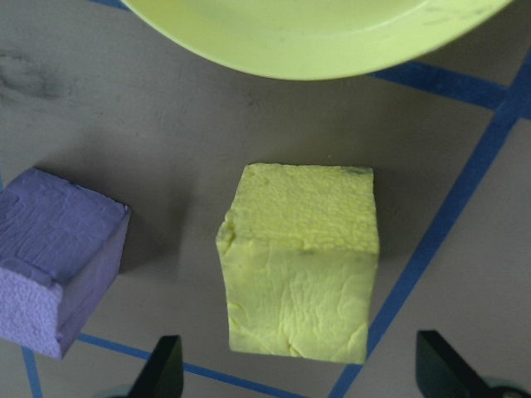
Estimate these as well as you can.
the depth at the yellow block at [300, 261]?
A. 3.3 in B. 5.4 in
B
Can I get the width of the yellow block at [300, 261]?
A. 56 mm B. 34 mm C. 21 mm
A
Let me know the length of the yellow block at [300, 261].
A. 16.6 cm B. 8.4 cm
B
